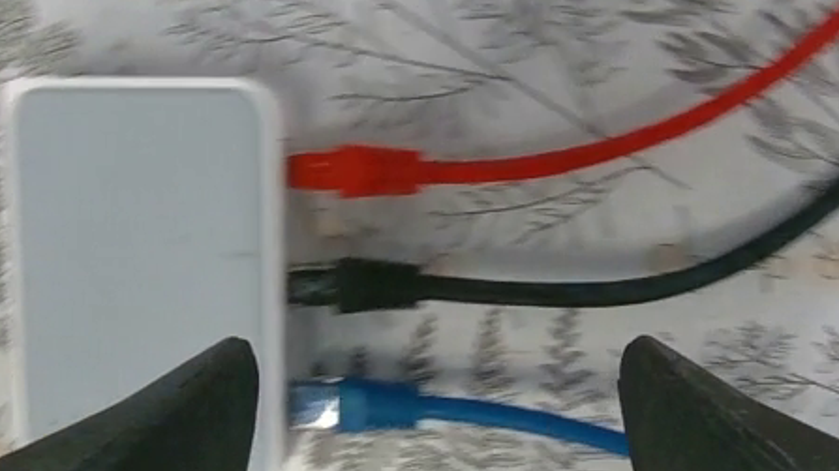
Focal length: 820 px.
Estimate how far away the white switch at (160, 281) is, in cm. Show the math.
Actual span ~ 7.0 cm
Edge pixels: (10, 283), (285, 280)
Span in pixels = sqrt((285 - 10)**2 + (283 - 280)**2) = 275 px
Distance = focal length * actual span / span in pixels = 820 * 7.0 / 275 = 20.9 cm
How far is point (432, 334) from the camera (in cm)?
21.6
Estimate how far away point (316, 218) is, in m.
0.215
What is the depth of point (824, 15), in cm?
19.6
